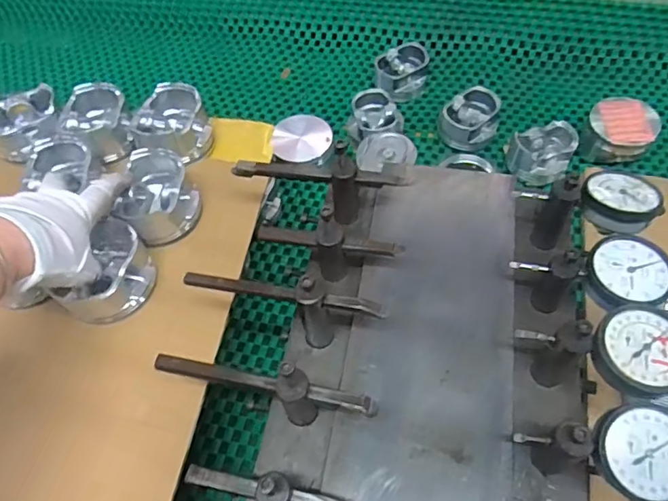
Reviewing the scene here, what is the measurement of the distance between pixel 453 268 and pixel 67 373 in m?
0.330

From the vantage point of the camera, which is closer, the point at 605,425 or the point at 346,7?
the point at 605,425

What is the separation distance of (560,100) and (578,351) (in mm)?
541

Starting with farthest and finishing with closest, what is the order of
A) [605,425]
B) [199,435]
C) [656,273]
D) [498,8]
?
[498,8], [199,435], [656,273], [605,425]

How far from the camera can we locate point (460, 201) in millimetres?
447

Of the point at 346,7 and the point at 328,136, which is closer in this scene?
the point at 328,136

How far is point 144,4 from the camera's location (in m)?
0.853

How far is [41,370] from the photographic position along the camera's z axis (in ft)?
1.375

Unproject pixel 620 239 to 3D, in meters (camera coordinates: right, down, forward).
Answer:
(0.204, -0.008, 0.361)

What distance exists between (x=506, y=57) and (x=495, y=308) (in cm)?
53.5

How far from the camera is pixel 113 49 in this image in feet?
2.876

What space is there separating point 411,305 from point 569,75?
1.813ft

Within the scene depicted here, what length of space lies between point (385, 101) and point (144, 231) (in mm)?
376

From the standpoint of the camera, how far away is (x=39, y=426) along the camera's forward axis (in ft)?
1.317

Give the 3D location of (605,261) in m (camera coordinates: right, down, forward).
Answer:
(0.187, 0.008, 0.349)

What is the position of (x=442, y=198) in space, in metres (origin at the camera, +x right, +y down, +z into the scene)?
(0.096, -0.046, 0.450)

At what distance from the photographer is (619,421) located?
0.952 feet

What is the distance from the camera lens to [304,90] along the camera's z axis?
2.549 feet

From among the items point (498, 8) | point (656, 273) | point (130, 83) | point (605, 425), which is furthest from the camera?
point (130, 83)

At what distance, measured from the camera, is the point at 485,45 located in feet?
2.571

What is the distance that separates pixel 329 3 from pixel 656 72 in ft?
1.649

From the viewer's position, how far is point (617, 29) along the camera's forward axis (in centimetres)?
73.3

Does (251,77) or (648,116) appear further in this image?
(251,77)
